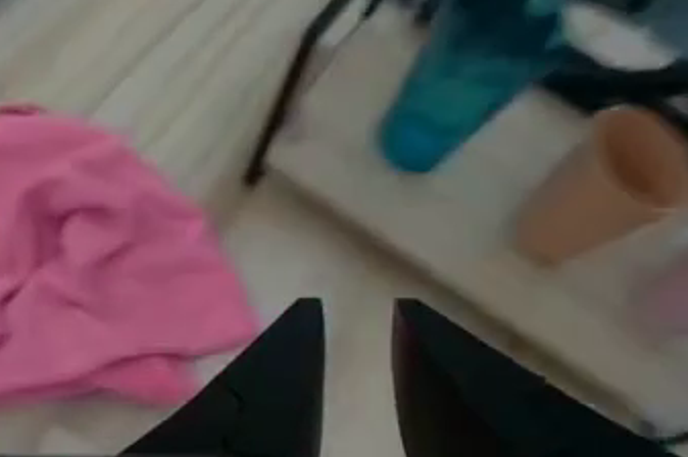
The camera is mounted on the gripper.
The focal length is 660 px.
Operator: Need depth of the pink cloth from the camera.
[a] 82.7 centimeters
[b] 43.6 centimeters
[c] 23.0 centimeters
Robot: [b]
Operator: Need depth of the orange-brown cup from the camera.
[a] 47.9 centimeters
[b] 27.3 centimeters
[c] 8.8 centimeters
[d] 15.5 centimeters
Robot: [a]
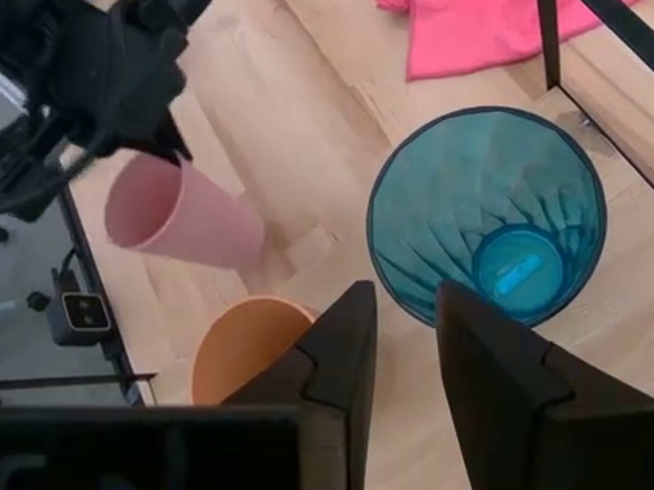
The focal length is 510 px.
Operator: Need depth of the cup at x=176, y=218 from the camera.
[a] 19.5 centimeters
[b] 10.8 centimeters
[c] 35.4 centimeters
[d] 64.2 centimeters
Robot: [c]
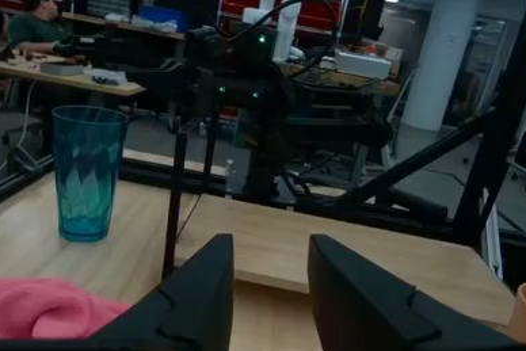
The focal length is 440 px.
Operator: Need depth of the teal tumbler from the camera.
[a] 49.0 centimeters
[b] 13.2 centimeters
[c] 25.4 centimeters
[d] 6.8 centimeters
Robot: [a]
